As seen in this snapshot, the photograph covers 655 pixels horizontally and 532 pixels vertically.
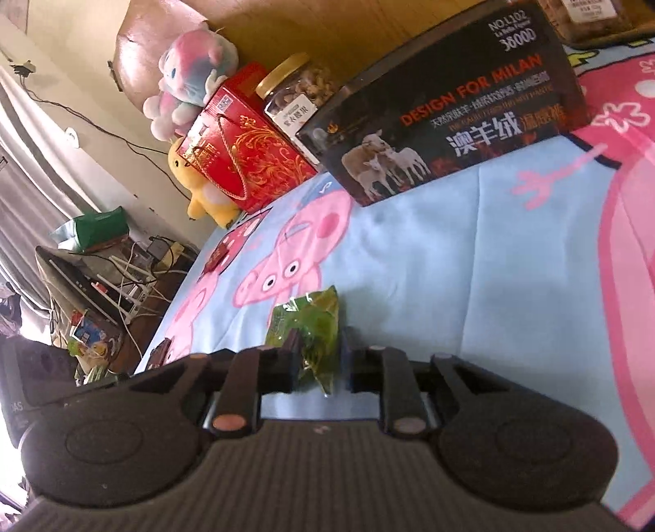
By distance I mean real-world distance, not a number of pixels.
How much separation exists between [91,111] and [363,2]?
0.796 metres

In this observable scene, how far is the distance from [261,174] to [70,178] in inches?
34.91

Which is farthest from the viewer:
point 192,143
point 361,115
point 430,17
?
point 192,143

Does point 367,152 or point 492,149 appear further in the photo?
point 367,152

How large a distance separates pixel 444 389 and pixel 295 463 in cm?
4.6

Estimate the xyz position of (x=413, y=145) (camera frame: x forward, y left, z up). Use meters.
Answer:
(0.185, -0.062, 0.077)

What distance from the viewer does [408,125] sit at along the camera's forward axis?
0.175 metres

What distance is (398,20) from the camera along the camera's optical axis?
0.308m

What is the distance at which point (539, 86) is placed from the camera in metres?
0.114

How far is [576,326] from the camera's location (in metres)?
0.077

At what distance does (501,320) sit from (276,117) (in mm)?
357

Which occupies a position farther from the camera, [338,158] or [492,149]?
[338,158]

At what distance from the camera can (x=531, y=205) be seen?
0.400ft

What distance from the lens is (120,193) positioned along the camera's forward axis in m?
0.743

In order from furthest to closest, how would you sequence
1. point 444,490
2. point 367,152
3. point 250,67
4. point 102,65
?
point 102,65 > point 250,67 > point 367,152 > point 444,490

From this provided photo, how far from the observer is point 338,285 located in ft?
0.671

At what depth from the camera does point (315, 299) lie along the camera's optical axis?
165 millimetres

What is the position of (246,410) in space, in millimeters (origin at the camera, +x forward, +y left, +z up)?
(61, 16, -33)

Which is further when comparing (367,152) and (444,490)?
(367,152)

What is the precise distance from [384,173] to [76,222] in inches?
35.28

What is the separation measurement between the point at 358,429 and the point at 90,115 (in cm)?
99.3

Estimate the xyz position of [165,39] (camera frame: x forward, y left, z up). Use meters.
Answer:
(0.427, 0.304, 0.442)

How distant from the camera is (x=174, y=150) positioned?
0.537 metres
